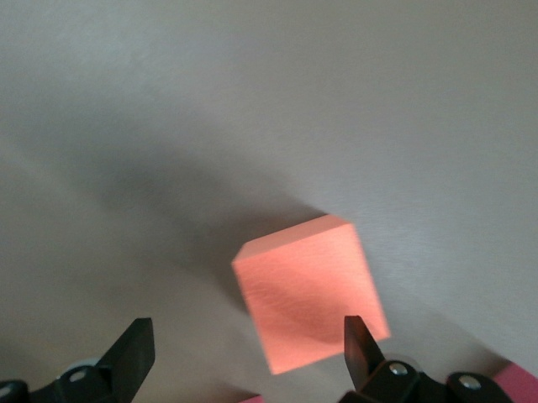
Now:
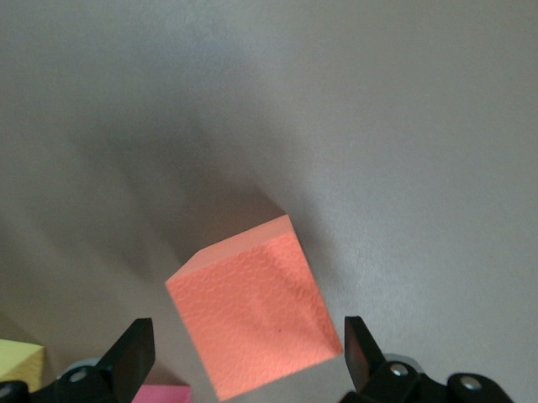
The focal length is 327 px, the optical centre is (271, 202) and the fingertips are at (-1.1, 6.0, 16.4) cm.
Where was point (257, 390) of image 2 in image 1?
[315, 364]
